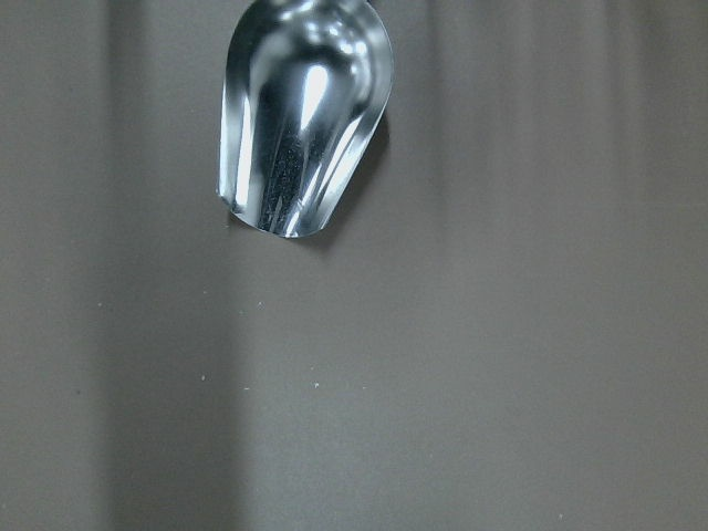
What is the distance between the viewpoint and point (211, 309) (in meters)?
0.330

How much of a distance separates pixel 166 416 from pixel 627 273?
31.7cm

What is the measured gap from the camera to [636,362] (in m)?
0.342

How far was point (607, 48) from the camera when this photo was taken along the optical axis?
34.0cm

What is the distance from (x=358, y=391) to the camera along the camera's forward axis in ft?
1.096

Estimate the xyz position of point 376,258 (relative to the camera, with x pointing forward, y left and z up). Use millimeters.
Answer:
(334, -14, 4)

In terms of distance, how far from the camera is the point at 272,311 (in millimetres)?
331

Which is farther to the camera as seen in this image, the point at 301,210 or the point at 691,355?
the point at 691,355

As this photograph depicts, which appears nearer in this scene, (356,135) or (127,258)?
(356,135)

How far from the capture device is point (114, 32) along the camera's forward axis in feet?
1.070

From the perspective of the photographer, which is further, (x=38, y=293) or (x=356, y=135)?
(x=38, y=293)

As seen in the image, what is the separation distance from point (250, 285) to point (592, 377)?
9.23 inches

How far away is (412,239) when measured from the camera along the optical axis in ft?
1.099

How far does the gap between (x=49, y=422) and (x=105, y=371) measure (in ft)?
0.158

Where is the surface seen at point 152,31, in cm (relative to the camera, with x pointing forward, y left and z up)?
(32.7, 13.0, 14.9)

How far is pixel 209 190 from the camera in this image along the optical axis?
1.081ft

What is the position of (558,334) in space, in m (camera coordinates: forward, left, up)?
(0.340, -0.135, -0.047)

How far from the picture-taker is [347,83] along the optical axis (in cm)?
30.3

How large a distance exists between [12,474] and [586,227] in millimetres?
405

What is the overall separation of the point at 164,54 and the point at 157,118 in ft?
0.136

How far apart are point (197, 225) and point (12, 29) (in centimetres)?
17.1
